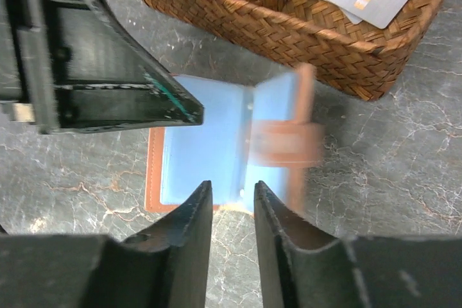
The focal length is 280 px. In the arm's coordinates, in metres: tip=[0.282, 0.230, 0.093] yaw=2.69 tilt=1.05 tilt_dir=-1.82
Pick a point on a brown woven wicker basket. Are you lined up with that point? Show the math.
Brown woven wicker basket: at (299, 38)
Going straight down, the gripper lands at: (268, 188)
Gap right in the image: about 0.035 m
Gap up in the image: about 0.090 m
Image right, in the arm's axes = (cos(yaw), sin(yaw)) = (cos(2.69), sin(2.69)) = (-0.900, 0.436)
Image up, in the arm's axes = (-sin(yaw), cos(yaw)) = (-0.436, -0.900)
Move = gap right * image right + gap up * image up = 0.035 * (-0.900, 0.436) + 0.090 * (-0.436, -0.900) = (-0.071, -0.066) m
Goal = tip + move = (0.282, 0.230) + (-0.071, -0.066) = (0.211, 0.164) m
Distance to move = sqrt((-0.071)^2 + (-0.066)^2) = 0.097 m
Lined up (within 0.02 m)? 0.097 >= 0.02, so no
